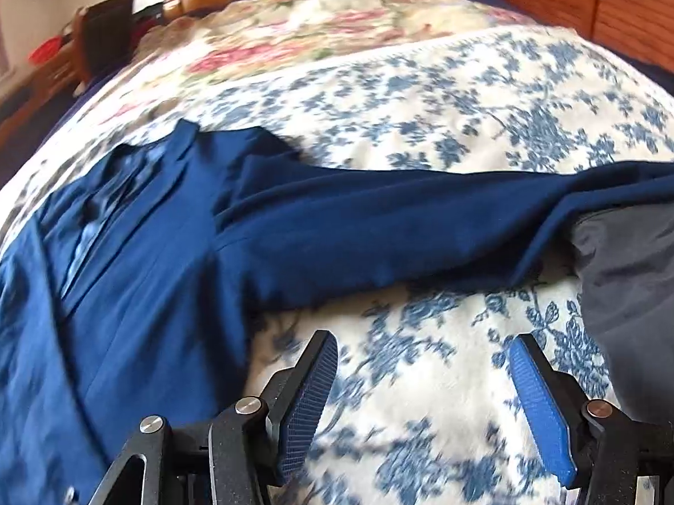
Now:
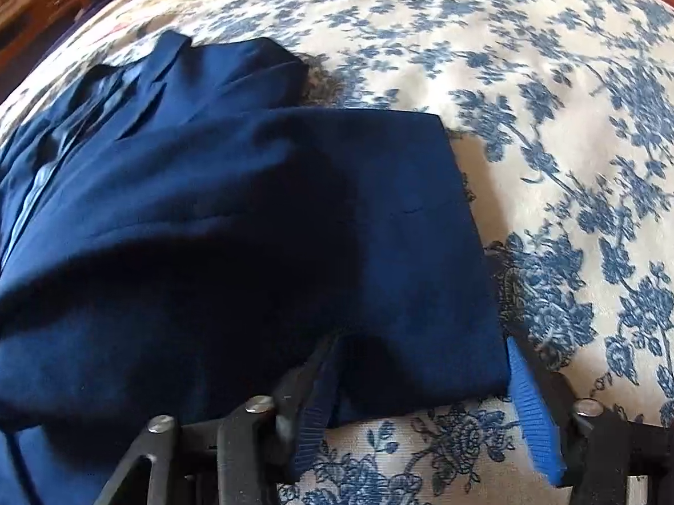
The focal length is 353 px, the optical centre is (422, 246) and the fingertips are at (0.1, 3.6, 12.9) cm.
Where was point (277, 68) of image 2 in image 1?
[271, 151]
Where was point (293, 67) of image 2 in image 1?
[281, 148]
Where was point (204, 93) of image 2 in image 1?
[222, 169]
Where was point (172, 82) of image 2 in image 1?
[193, 160]
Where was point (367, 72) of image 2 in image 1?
[332, 147]
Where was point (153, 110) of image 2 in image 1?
[180, 181]
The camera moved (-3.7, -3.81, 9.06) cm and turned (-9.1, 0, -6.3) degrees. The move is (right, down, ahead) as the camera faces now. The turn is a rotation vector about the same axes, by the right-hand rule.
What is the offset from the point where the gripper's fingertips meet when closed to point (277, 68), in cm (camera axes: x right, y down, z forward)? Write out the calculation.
Same point in image 1: (271, 151)
Lens distortion: too large to triangulate
Depth ≈ 18.5 cm
Right of the camera ≈ -9.0 cm
Down from the camera ≈ -11.1 cm
From the fingertips = (right, down, depth) − fingertips = (-9.0, -11.1, 18.5) − (0.1, 3.6, 12.9) = (-9.1, -14.7, 5.6) cm
Would the fingertips close on that exact spot? no
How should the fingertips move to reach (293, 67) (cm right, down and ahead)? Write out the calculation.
Same point in image 1: (281, 148)
Lens distortion: too large to triangulate
Depth ≈ 19.5 cm
Right of the camera ≈ -8.3 cm
Down from the camera ≈ -11.6 cm
From the fingertips = (right, down, depth) − fingertips = (-8.3, -11.6, 19.5) − (0.1, 3.6, 12.9) = (-8.4, -15.2, 6.6) cm
Would the fingertips close on that exact spot? no
